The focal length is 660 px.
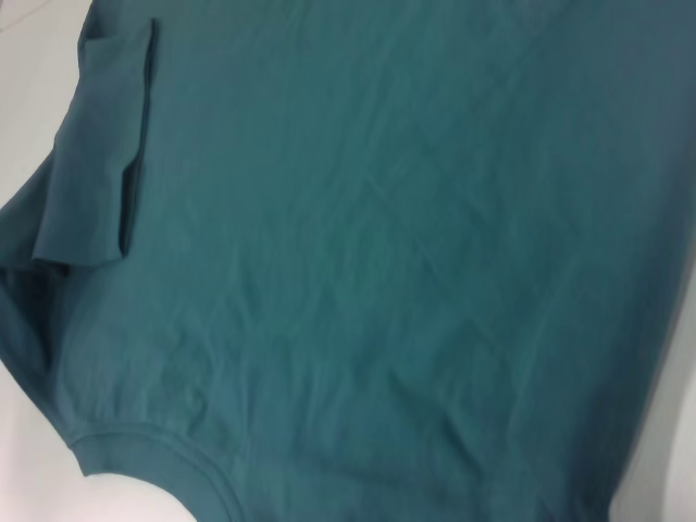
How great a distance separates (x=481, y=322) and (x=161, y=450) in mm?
202

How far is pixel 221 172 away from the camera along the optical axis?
1.266 feet

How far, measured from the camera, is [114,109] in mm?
493

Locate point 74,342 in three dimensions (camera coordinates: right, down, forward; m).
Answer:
(-0.189, 0.053, 0.450)

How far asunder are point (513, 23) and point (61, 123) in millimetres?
395

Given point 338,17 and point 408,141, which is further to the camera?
point 338,17

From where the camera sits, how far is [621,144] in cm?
23.1

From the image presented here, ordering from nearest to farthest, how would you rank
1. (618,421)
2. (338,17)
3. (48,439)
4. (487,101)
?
(618,421) → (487,101) → (338,17) → (48,439)

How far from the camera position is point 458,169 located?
0.274 m

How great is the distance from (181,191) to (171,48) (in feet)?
0.408

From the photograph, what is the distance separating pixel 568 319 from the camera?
22.7 centimetres

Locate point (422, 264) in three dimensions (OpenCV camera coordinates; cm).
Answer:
(2.8, 0.0, 27.4)

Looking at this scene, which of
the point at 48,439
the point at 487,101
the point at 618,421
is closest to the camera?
the point at 618,421

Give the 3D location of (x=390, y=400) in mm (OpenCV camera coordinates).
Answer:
(15, 55, 265)

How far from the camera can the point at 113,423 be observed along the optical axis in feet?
1.292

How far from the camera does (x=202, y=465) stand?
33.1cm

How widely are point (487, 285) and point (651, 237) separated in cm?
5.9

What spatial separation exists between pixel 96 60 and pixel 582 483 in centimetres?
47.9

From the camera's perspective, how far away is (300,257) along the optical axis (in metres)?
0.324

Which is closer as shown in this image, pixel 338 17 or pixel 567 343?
pixel 567 343

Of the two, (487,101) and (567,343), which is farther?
(487,101)

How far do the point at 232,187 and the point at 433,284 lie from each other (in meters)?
0.157

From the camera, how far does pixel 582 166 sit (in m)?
0.238
